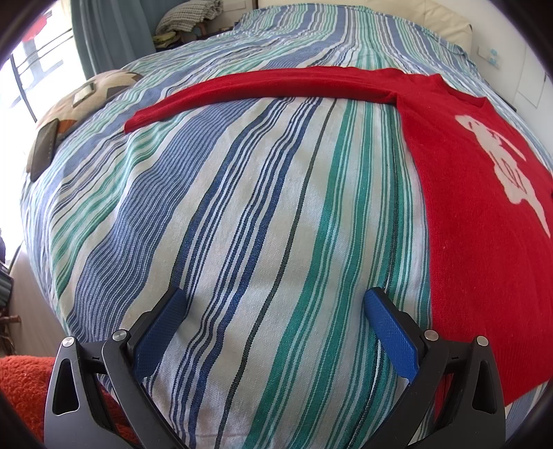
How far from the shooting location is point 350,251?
0.324 feet

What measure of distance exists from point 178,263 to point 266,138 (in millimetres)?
107

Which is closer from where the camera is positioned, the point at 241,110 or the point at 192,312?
the point at 192,312

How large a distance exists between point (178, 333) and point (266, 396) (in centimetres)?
4.9

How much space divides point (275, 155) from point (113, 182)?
0.14 metres

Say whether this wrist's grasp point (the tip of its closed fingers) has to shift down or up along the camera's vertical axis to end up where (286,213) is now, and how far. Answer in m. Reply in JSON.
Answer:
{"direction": "up", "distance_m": 0.044}

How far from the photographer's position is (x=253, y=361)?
77mm

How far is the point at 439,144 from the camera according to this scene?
0.14 metres

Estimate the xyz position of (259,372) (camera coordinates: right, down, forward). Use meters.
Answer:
(-0.006, 0.059, 0.075)

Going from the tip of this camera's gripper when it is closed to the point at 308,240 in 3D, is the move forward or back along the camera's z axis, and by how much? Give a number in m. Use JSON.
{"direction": "back", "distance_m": 0.027}

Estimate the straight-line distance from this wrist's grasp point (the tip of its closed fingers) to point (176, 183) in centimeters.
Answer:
9.3

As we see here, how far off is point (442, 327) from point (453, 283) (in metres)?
0.03

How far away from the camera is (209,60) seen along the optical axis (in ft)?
1.10

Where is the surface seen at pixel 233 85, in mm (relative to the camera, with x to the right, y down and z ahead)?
(-43, -155, 189)

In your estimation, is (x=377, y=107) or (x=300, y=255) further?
(x=377, y=107)

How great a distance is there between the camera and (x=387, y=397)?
6.3 centimetres

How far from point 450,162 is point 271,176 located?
0.15 metres

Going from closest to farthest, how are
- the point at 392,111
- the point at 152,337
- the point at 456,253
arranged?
1. the point at 152,337
2. the point at 456,253
3. the point at 392,111

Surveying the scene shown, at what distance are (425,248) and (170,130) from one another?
0.750 ft

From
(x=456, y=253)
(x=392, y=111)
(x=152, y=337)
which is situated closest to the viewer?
(x=152, y=337)

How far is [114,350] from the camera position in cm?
5.1

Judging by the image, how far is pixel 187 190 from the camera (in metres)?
0.13

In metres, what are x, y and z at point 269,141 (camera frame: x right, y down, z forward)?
(-0.003, -0.064, 0.147)

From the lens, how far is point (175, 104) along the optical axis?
0.20m

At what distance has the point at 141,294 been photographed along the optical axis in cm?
9.4

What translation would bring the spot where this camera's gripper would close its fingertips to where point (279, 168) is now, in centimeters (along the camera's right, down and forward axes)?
(0.4, -7.3, 0.1)

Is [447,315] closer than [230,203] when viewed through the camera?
Yes
